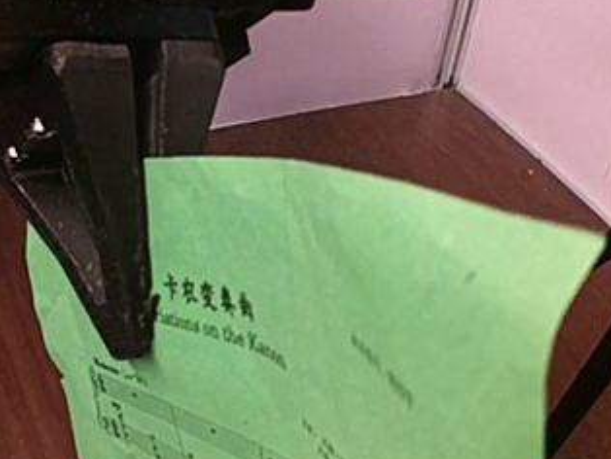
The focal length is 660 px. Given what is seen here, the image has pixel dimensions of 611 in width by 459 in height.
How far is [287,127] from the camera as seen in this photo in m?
0.809

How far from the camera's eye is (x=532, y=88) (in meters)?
0.840

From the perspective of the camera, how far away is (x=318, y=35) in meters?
0.832

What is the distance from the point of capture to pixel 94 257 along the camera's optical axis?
16.5cm

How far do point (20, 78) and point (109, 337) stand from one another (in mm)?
69

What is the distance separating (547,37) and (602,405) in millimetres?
484

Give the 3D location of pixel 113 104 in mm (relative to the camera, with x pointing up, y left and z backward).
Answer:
(29, 43, -144)

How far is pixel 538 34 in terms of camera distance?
811 mm

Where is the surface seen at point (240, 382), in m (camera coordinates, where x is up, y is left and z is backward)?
(-0.033, 0.014, -0.140)

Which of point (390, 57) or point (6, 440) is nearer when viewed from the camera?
point (6, 440)

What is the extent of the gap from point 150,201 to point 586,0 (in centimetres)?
74.1

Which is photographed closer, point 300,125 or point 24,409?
point 24,409

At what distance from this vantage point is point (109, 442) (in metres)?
0.203

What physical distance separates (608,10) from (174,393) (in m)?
0.735

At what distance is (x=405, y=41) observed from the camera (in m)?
0.908

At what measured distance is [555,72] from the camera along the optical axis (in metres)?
0.800

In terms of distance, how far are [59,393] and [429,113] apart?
1.989 feet

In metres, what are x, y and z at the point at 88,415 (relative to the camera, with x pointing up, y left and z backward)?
(-0.062, 0.073, -0.208)

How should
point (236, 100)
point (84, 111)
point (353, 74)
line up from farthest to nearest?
point (353, 74) > point (236, 100) > point (84, 111)

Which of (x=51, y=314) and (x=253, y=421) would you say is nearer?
(x=253, y=421)

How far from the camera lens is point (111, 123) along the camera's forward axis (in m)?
0.144

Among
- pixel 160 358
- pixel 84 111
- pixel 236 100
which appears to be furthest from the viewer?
pixel 236 100

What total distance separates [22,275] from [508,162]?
0.586m
